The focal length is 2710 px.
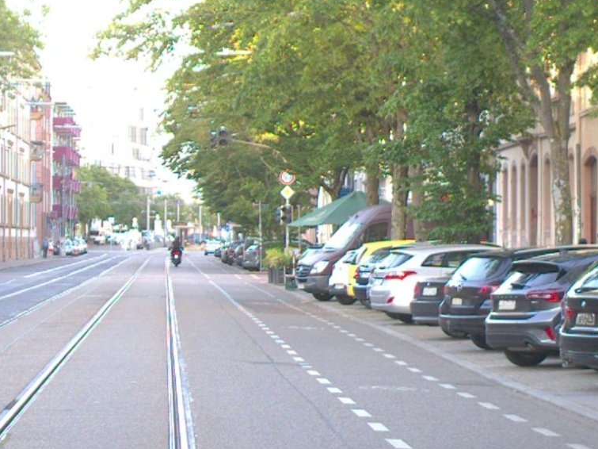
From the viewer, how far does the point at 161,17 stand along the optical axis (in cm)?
6399

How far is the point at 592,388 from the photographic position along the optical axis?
2994 centimetres

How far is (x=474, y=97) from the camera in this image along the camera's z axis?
4558cm

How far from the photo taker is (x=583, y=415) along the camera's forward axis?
25.5 m

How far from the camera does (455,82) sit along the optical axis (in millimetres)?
53131

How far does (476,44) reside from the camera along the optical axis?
44.7 meters
